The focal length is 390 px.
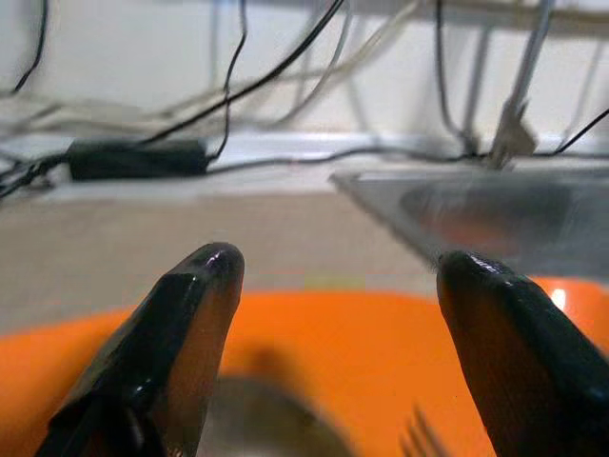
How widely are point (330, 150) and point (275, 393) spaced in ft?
1.342

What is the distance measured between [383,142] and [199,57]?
0.263 m

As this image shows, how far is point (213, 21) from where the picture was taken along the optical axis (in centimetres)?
41.3

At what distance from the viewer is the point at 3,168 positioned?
372 mm

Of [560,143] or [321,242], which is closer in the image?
[321,242]

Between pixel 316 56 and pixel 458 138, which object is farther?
pixel 458 138

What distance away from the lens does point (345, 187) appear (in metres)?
0.420

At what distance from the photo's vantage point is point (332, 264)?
0.260 m

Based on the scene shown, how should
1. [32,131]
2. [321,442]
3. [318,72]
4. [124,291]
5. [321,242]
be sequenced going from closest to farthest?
[321,442] < [124,291] < [321,242] < [32,131] < [318,72]

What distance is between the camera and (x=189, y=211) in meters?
0.330

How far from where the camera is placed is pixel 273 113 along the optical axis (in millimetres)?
482

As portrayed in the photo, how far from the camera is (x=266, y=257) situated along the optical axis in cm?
26.3

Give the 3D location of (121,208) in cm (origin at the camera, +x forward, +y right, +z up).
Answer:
(32.6, -15.8, 1.9)

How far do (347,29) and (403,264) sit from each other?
0.331 m

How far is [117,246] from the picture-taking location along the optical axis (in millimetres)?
265

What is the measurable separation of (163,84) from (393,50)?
28.7cm

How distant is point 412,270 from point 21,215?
0.987 feet

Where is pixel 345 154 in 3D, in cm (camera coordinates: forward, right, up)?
(52.0, 5.2, 10.3)

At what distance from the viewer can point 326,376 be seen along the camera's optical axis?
0.506 feet

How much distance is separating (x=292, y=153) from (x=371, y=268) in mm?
270

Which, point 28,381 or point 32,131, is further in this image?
point 32,131

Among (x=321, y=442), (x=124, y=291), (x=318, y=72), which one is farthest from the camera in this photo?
(x=318, y=72)

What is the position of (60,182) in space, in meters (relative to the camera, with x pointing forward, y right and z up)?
(0.373, -0.241, 0.048)
